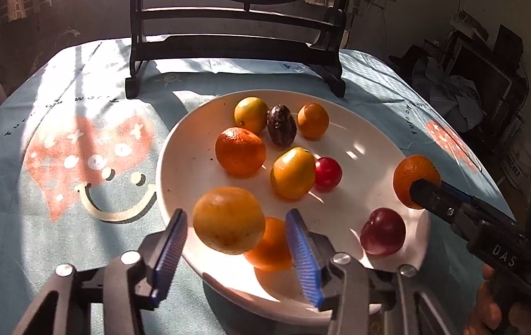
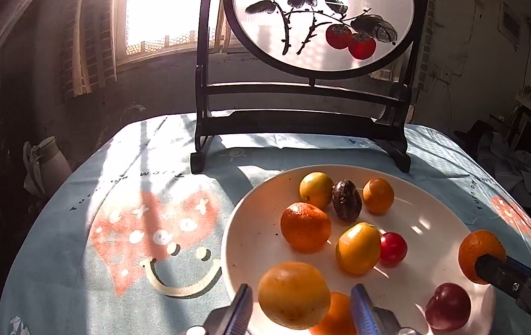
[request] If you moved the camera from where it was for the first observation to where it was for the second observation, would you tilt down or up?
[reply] Up.
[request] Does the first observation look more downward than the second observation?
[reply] Yes.
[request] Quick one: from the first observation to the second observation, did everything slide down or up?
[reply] Down.
